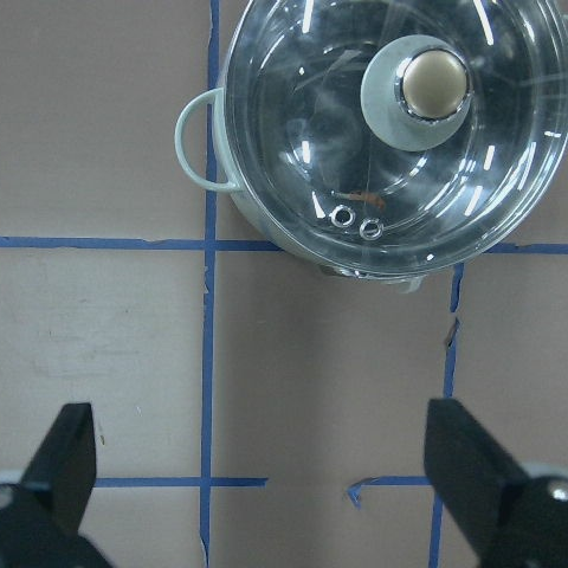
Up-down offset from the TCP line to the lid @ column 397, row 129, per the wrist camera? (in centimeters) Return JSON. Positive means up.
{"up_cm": 9.3}
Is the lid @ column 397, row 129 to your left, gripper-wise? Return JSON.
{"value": false}
